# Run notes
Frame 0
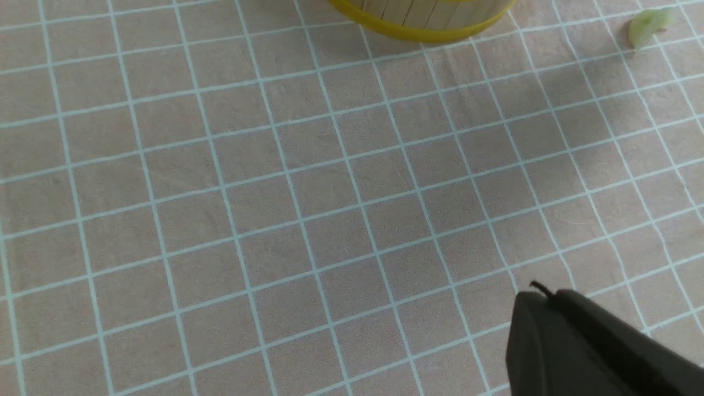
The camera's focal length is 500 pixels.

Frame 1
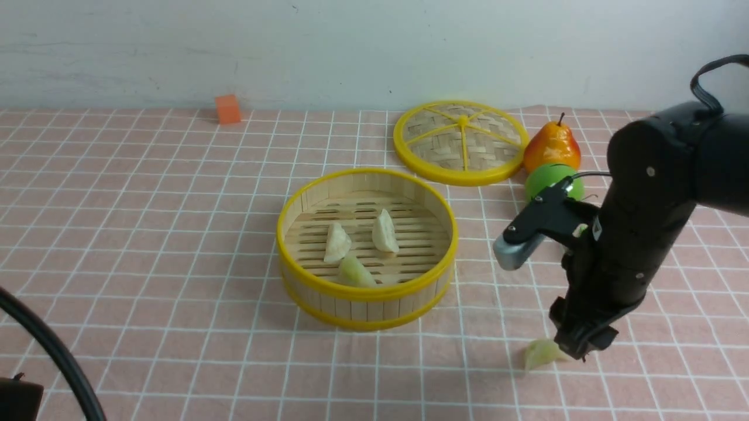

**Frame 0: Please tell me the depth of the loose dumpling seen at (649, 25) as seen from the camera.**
about 51.2 cm

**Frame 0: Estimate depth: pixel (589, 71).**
about 48.1 cm

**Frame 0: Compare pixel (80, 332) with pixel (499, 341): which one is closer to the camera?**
pixel (80, 332)

